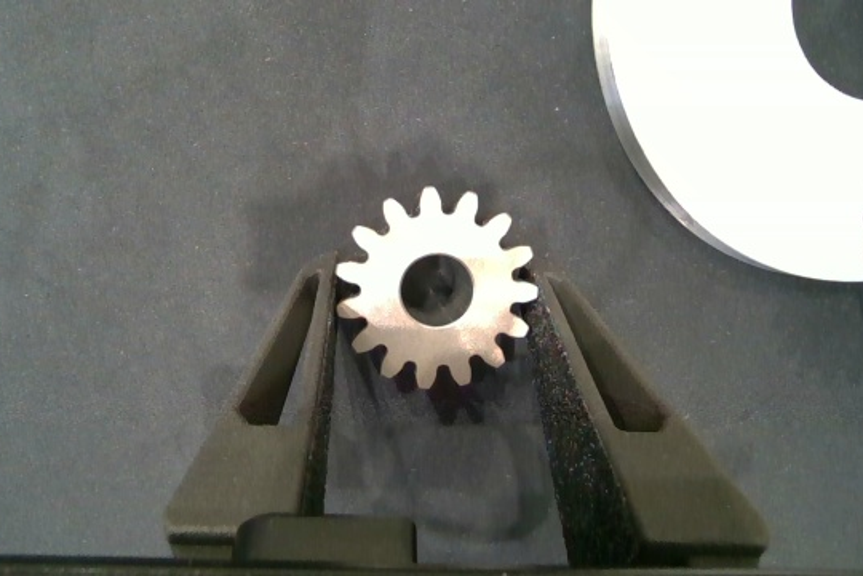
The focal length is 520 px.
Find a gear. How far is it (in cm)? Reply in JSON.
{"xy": [437, 293], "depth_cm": 12.8}
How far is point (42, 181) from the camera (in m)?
0.12
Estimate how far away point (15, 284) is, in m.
0.13
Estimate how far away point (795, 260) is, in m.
0.13
